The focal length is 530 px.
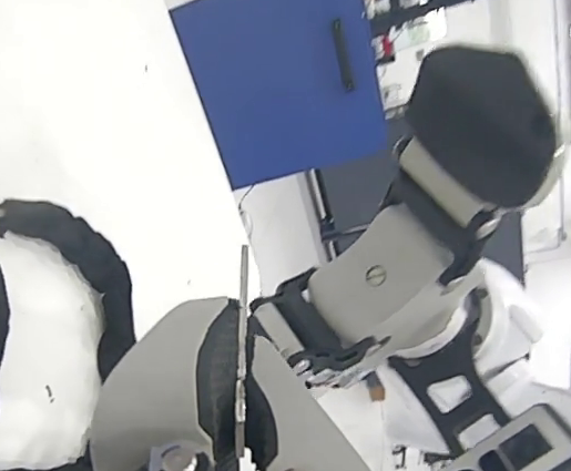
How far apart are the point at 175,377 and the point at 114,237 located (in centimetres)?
37.8

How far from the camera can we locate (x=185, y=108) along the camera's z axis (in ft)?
2.29

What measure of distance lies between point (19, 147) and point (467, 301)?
0.31m

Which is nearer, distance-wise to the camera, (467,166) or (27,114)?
(467,166)

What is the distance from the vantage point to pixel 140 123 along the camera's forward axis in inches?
22.26

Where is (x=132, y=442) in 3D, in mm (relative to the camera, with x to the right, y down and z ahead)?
(-29, 39, 94)

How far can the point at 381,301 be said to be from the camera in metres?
0.23

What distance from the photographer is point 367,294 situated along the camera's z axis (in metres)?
0.23

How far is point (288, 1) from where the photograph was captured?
1166 millimetres

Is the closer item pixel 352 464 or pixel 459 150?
pixel 352 464

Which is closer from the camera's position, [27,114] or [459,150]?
[459,150]

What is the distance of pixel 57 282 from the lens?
14.42 inches

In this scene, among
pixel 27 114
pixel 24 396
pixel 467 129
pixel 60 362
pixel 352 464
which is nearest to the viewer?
pixel 352 464

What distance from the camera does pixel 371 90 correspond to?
1.17m

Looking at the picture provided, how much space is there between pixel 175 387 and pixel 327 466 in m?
0.03

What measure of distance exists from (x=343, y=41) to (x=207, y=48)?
0.937 feet

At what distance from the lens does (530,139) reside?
174 mm

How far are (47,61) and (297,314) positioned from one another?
331 mm

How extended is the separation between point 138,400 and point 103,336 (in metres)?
0.32

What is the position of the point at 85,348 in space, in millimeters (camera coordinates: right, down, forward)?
(-148, 82, 376)

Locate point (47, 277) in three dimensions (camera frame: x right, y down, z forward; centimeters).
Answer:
(-16.6, 2.8, 35.8)

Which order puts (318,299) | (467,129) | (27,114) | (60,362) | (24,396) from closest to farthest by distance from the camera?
1. (467,129)
2. (318,299)
3. (24,396)
4. (60,362)
5. (27,114)

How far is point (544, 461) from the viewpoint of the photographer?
0.620 feet
